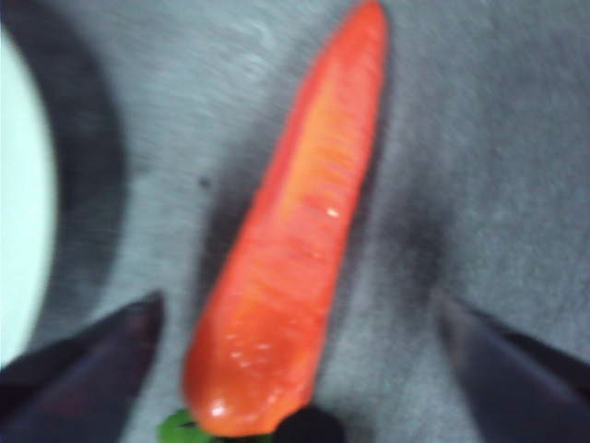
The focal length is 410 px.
Of the carrot @ (x=295, y=248) and the spot at (x=201, y=218), the one nearer the lens is the carrot @ (x=295, y=248).
In camera coordinates, the spot at (x=218, y=425) has a depth of 11.0 centimeters.
The z-distance from the camera to the spot at (x=554, y=78) is 14.1 centimeters.
Measured from the camera, the closer of the spot at (x=123, y=123) and the spot at (x=276, y=186) is the spot at (x=276, y=186).
The segment joining the spot at (x=123, y=123) and the spot at (x=383, y=47) has a length of 9.8 centimeters.
